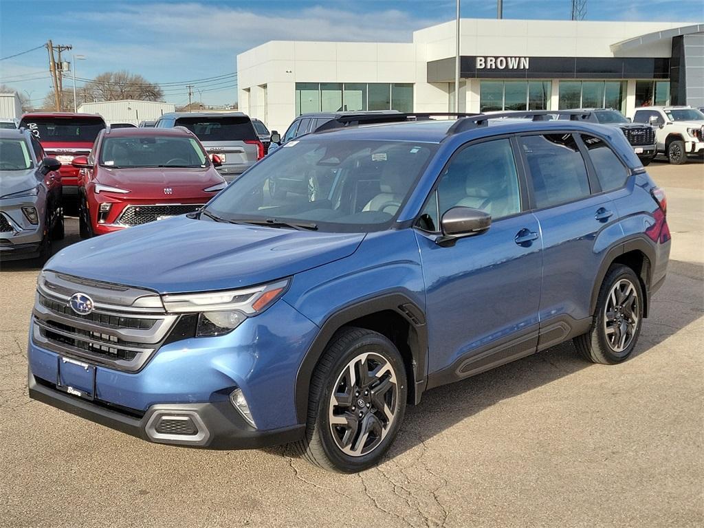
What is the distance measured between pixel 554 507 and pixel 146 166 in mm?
8286

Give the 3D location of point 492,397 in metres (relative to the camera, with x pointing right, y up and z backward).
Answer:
(0.92, -0.88, -5.08)

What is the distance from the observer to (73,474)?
3.96 m

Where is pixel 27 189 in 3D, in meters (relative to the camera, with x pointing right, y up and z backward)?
(-3.85, 0.88, -9.18)

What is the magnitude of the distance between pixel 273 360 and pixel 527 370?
9.16 feet

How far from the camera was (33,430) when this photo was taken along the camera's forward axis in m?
4.54

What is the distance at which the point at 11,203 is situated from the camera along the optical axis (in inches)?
351

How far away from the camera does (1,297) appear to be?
26.5 feet

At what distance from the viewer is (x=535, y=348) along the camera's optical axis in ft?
16.4

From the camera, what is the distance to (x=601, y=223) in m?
5.39

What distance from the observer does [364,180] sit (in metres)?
4.62

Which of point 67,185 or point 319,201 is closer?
point 319,201

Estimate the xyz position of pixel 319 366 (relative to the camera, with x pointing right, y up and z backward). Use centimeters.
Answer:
(-16, -49, -370)

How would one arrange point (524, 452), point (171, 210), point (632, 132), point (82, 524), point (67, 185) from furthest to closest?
1. point (632, 132)
2. point (67, 185)
3. point (171, 210)
4. point (524, 452)
5. point (82, 524)

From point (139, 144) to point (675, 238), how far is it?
7999 millimetres

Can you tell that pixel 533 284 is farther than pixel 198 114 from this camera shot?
No

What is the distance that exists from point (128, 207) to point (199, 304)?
247 inches

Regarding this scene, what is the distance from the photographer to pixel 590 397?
509cm

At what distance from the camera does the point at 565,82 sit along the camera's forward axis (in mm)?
43938

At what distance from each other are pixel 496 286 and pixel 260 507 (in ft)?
6.10

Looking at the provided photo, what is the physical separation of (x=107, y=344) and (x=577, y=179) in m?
3.41

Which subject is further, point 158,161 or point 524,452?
point 158,161

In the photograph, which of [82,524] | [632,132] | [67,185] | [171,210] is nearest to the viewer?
[82,524]
